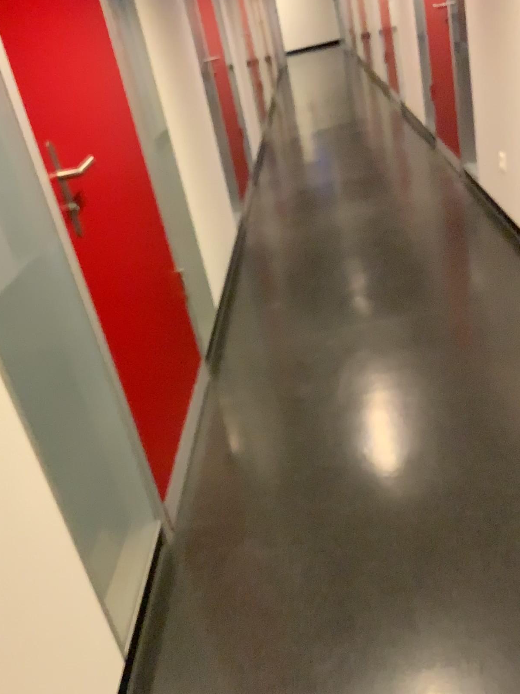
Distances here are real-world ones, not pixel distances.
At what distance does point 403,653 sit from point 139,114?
2.05 meters

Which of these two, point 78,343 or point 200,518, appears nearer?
point 78,343

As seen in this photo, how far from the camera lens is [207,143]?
13.7 ft

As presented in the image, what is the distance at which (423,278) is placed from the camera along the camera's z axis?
11.1 ft

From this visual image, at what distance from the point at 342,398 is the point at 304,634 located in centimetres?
107

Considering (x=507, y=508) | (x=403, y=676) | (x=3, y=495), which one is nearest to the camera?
(x=3, y=495)

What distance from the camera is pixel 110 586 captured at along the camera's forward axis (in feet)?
5.69

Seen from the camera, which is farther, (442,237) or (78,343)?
(442,237)

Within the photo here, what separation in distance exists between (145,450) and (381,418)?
0.82m

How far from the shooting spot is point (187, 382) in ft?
8.19

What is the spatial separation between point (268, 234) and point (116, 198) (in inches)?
97.1

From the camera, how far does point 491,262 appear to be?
11.1ft

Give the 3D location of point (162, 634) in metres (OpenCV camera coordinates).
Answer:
(-0.24, 0.72, 1.72)

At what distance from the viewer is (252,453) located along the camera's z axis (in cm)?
237

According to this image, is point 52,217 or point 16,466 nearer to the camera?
point 16,466

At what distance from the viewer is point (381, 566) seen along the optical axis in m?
1.77

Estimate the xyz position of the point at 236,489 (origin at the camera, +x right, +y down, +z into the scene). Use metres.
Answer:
(-0.08, 0.45, 2.21)

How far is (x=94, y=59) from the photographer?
211cm

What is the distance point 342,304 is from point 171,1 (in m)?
1.86

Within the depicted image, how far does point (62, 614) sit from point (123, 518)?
0.60 m

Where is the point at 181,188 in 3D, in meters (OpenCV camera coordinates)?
(-0.34, -0.69, 3.05)

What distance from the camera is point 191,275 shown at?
3.02m

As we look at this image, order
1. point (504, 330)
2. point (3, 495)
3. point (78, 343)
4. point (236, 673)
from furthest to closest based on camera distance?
point (504, 330) → point (78, 343) → point (236, 673) → point (3, 495)
